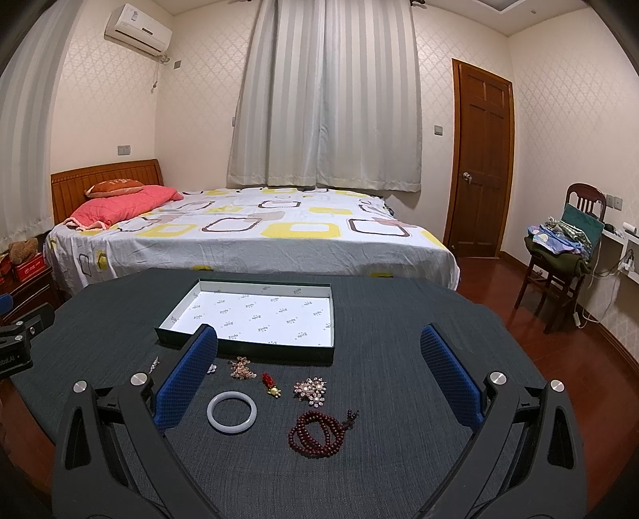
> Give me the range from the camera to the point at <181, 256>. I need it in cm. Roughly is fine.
76
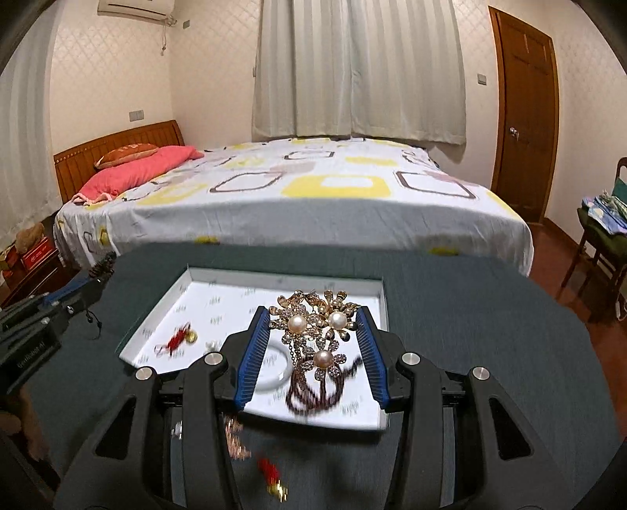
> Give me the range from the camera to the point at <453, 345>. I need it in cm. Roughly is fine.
26
